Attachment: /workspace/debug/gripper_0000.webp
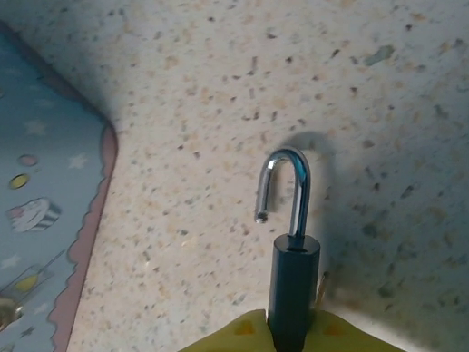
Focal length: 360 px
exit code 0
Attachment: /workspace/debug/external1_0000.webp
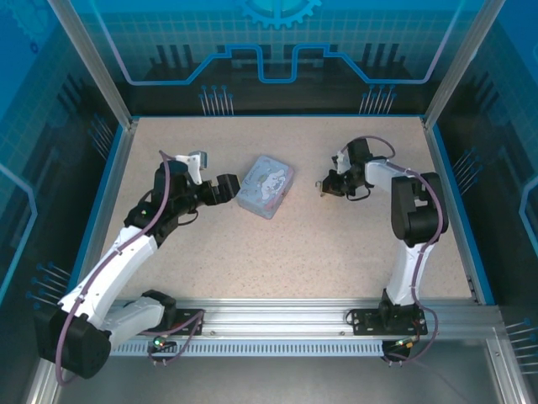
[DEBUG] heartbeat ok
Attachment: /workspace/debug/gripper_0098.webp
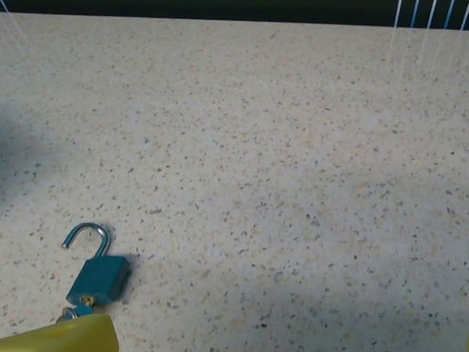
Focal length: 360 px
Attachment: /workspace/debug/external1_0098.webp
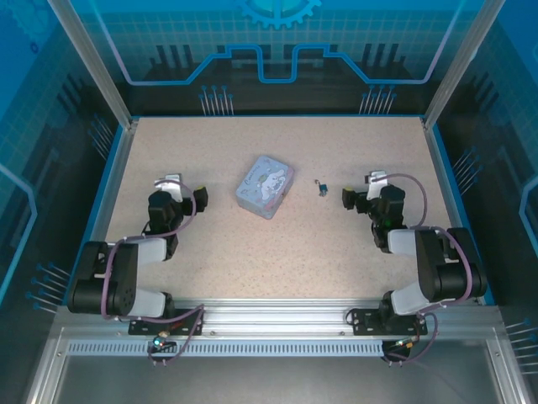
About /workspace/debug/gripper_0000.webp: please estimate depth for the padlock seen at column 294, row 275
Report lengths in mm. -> 83
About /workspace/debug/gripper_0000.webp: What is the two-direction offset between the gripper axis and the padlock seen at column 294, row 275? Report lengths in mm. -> 1 right and 20 up
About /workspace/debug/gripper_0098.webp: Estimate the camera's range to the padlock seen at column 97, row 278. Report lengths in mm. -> 182
